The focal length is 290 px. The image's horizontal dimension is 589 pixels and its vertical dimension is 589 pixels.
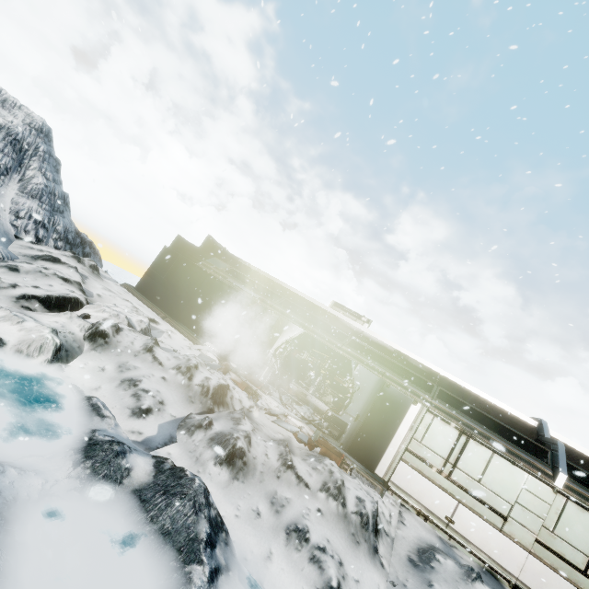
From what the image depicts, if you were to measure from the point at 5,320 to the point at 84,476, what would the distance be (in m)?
4.52

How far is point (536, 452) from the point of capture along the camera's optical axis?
32.8 ft

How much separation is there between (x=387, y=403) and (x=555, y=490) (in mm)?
4722

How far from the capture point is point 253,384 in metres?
11.0

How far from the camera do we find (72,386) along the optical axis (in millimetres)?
6371

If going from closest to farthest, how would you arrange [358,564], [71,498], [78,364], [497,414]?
1. [71,498]
2. [358,564]
3. [78,364]
4. [497,414]

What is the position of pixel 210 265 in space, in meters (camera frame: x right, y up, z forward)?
(-4.34, 1.49, 15.17)

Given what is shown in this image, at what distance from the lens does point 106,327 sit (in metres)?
8.09

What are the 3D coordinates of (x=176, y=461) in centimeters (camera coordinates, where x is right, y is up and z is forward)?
(-240, -340, 599)

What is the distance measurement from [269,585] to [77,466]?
11.5 feet

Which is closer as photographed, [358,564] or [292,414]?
[358,564]

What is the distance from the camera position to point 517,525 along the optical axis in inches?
317

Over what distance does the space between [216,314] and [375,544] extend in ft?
32.3

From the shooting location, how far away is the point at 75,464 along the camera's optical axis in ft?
14.9

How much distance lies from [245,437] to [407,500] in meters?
5.92

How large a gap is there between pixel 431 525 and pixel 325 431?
4021 mm

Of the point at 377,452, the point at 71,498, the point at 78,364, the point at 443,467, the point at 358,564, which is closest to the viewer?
the point at 71,498

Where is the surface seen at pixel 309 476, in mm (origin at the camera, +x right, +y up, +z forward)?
(354, -4236, 6863)

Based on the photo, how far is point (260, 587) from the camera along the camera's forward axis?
184 inches

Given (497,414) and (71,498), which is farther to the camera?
(497,414)

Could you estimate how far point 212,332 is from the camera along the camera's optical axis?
13102 millimetres

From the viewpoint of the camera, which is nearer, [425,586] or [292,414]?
[425,586]

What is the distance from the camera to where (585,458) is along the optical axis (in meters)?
10.0
